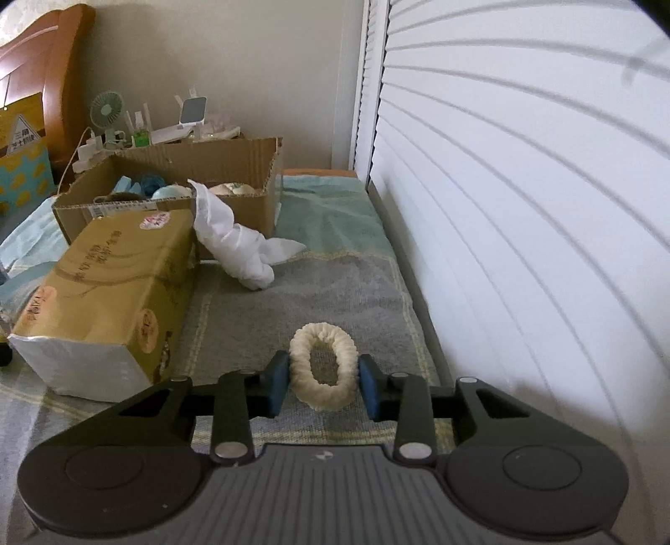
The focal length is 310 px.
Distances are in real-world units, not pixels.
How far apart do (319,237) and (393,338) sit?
12.6 centimetres

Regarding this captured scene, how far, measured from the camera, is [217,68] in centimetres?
70.8

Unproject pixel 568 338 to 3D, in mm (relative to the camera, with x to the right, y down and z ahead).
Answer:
(94, 19, 91)

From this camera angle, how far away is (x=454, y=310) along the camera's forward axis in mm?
194

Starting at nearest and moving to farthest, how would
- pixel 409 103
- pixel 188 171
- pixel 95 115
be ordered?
pixel 409 103
pixel 188 171
pixel 95 115

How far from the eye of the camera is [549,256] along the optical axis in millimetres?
105

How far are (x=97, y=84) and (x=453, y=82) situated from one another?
1.090 meters

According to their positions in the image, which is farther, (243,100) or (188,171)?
(243,100)

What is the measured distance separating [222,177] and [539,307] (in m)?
0.337

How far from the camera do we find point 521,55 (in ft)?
0.315

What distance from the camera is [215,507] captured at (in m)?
0.040

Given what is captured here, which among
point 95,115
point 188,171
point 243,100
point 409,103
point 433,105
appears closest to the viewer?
point 433,105

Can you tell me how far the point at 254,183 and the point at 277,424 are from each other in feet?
0.904

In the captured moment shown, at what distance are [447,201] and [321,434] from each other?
0.563 ft

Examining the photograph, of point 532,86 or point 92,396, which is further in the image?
point 92,396

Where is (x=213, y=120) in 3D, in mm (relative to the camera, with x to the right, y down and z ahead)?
(-316, -479, 763)

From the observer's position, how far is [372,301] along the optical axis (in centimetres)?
22.0

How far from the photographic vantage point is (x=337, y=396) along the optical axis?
12.5 centimetres

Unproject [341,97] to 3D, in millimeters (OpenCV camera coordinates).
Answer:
(50, -554, 785)

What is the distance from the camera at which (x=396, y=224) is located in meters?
0.329

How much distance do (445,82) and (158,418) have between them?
256 mm

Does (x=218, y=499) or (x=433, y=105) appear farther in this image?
(x=433, y=105)

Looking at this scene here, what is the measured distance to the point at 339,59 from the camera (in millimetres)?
717
